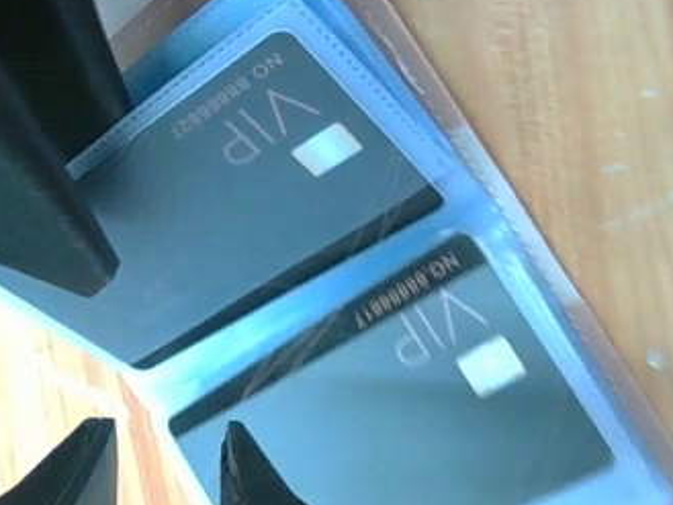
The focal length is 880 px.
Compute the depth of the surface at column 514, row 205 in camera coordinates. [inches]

7.4

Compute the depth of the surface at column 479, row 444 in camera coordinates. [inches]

7.2

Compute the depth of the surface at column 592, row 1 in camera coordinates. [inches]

6.9

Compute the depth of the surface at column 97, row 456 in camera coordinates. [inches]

4.7

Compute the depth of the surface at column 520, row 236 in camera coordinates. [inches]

7.3

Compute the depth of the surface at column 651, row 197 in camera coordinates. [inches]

7.1

